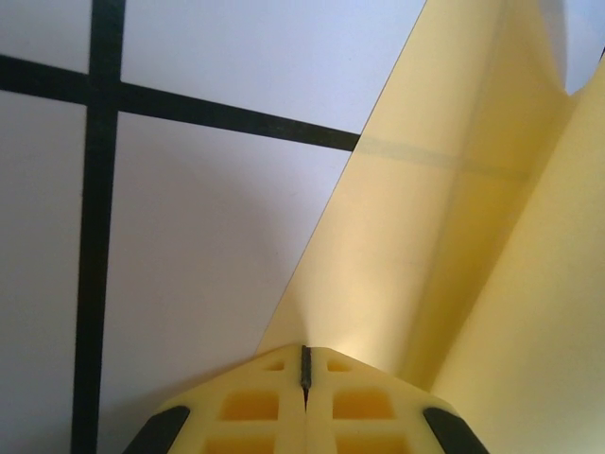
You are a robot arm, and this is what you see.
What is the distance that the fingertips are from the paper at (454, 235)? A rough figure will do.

7cm

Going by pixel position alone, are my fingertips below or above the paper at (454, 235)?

below

